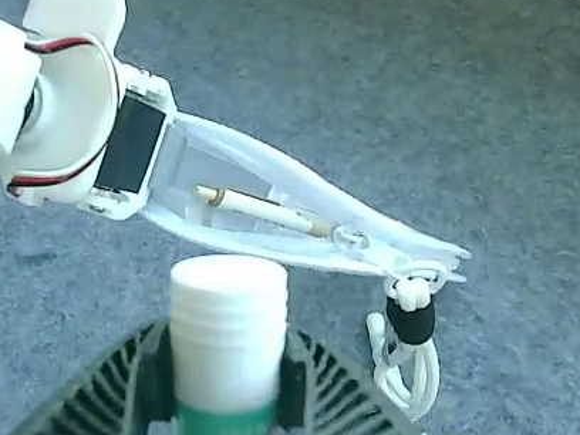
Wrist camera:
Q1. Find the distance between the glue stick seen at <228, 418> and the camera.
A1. 4.5 in.

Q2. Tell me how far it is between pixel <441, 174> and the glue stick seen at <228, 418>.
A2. 14.4 in.

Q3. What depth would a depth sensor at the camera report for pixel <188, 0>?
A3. 23.5 in.

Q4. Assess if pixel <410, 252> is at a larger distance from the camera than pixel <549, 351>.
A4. No.

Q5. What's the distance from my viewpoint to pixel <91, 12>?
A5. 7.9 in.

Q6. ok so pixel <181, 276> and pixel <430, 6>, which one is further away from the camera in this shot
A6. Pixel <430, 6>.

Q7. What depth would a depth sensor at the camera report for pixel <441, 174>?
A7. 17.9 in.

